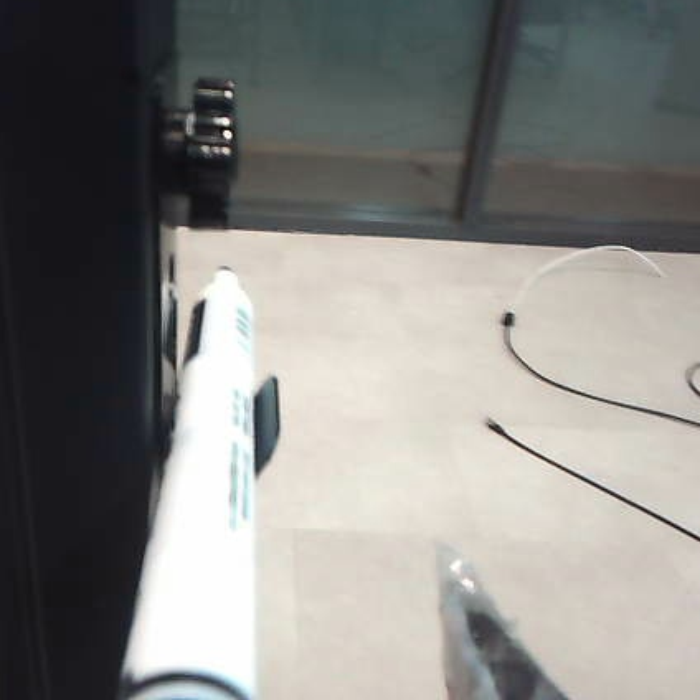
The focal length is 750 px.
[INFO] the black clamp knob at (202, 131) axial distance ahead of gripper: 38 millimetres
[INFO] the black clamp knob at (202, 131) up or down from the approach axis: up
